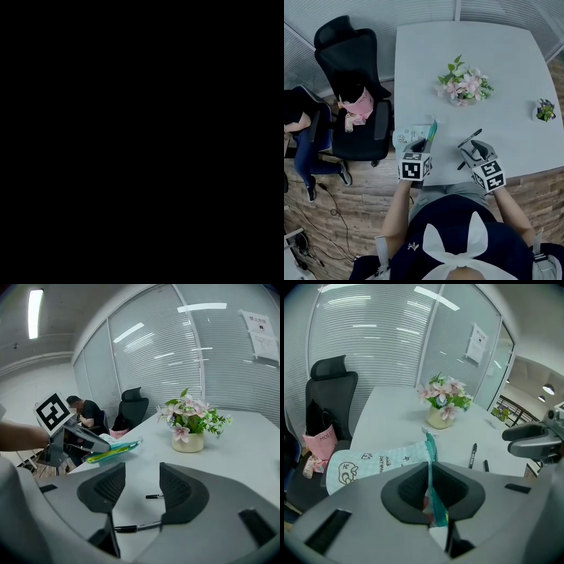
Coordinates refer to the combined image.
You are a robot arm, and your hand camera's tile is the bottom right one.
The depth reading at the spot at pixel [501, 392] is 1.536 m.
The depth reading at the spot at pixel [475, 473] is 0.064 m.
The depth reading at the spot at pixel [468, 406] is 0.336 m.
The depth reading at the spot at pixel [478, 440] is 0.310 m.
